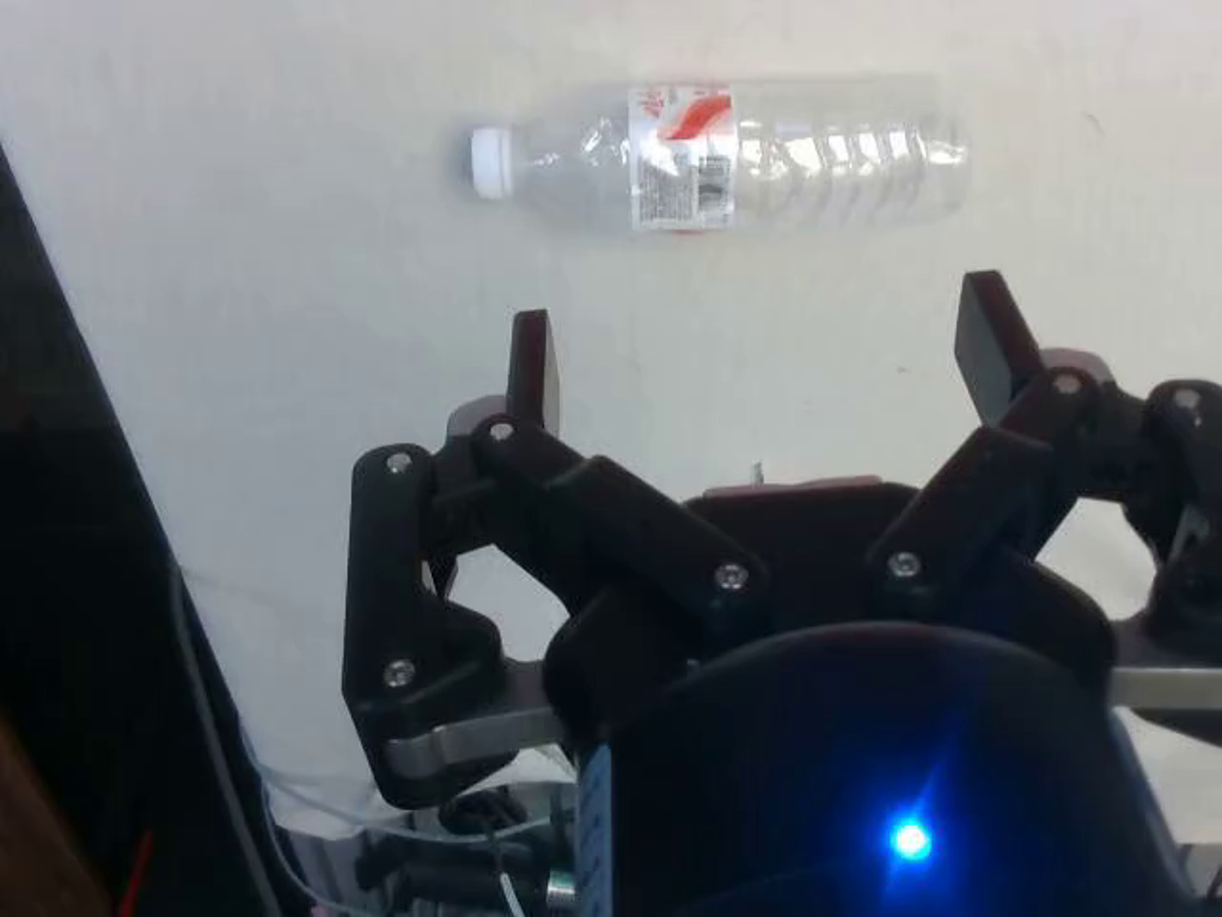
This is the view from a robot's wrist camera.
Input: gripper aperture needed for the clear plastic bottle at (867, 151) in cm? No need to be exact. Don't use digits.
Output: six centimetres
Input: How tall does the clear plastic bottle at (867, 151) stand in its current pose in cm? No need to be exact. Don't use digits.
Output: six centimetres
